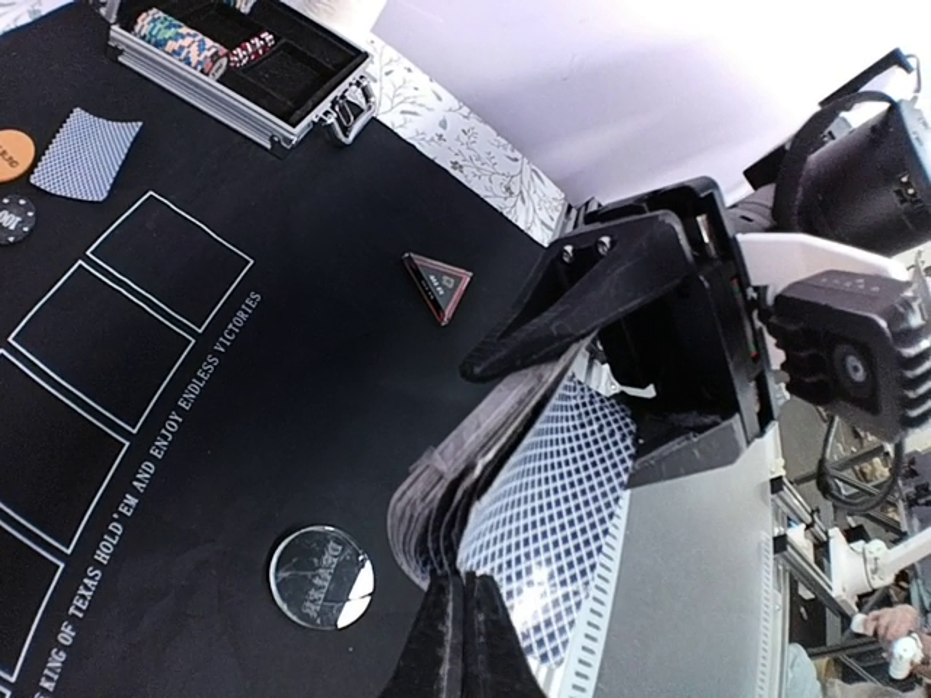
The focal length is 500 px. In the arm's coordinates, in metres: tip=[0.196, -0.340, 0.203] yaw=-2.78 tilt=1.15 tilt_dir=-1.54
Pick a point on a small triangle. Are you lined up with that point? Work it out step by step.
Small triangle: at (441, 282)
Where the gripper would land, going straight down: (249, 604)
Offset right in the image ≈ 0.110 m
Offset up in the image ≈ 0.267 m
Image right, in the arm's axes = (cos(yaw), sin(yaw)) = (cos(-2.78), sin(-2.78)) = (-0.935, -0.354)
Image up, in the arm's axes = (-sin(yaw), cos(yaw)) = (0.354, -0.935)
Move = offset right · image right + offset up · image up = 0.110 · (-0.935, -0.354) + 0.267 · (0.354, -0.935) = (-0.008, -0.289) m
Target = tip + move = (0.196, -0.340) + (-0.008, -0.289) = (0.188, -0.629) m
Distance to move = √((-0.008)² + (-0.289)²) = 0.289 m
Lined up (within 0.02 m)? 0.289 ≥ 0.02, so no
